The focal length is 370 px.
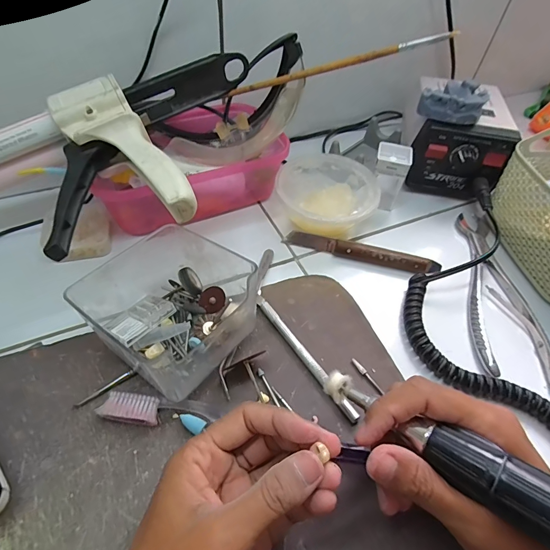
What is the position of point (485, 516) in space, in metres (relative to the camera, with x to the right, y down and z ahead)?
(0.098, 0.112, 0.170)

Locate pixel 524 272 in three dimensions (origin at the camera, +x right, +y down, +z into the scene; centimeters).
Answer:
(24.2, -0.2, 35.5)

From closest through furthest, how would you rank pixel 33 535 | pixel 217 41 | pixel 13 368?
pixel 33 535
pixel 13 368
pixel 217 41

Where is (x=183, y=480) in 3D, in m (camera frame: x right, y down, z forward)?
(-0.046, 0.104, 0.185)

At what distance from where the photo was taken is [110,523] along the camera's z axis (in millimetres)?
211

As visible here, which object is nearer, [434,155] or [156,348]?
[156,348]

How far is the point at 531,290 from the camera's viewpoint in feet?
1.128

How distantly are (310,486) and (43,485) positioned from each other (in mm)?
165

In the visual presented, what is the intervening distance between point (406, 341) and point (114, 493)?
236mm

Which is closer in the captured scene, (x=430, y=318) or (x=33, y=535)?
(x=33, y=535)

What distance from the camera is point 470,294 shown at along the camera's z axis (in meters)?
0.336

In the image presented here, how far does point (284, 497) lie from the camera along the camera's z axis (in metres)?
0.170

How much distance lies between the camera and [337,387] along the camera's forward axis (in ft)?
0.733

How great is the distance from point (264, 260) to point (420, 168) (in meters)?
0.211

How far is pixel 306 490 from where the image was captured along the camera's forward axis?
175mm

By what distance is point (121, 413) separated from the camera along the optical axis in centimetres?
24.1

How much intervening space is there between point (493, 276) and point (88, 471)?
0.374 metres

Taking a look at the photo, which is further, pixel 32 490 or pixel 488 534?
pixel 32 490

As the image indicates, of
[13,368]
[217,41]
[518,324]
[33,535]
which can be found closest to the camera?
[33,535]

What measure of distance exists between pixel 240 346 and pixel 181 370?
5.3 cm

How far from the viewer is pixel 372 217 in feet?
1.330

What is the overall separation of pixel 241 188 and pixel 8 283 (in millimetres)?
239

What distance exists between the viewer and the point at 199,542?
154 mm
